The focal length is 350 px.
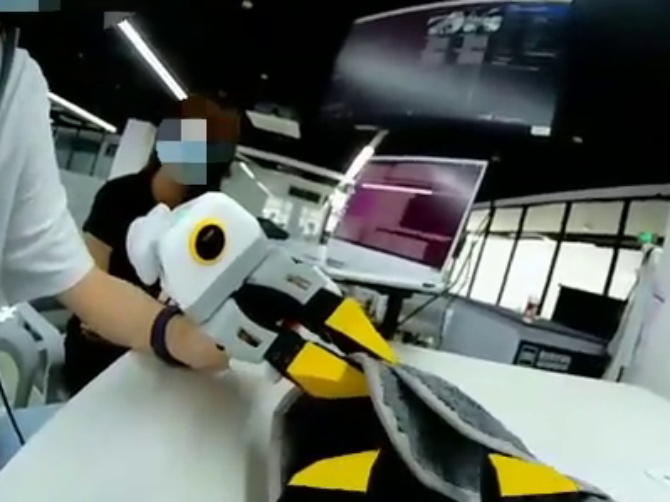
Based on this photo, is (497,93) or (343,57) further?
(343,57)

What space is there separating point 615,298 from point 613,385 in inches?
115.90

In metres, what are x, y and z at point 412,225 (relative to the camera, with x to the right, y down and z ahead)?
(0.152, -0.051, 0.694)

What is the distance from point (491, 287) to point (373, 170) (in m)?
5.107

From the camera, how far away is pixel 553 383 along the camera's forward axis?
615mm

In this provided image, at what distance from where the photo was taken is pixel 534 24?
20.54 inches

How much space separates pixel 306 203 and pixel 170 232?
5.747 metres

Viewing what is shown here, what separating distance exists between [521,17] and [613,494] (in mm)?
814

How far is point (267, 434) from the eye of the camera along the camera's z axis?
25.6 cm

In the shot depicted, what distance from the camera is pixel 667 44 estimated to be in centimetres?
120.7

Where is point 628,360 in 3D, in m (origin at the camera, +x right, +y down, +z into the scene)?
(2.042, 0.741, 1.789)

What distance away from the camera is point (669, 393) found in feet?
4.961

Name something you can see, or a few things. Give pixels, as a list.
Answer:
- towel (447,413)
- table (120,481)

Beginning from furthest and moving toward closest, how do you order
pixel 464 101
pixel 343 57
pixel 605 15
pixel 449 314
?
pixel 449 314, pixel 605 15, pixel 343 57, pixel 464 101

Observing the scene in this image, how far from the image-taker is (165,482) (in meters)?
0.163

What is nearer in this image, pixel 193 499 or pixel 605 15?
pixel 193 499

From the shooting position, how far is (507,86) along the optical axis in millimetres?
548

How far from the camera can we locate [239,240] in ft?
0.763
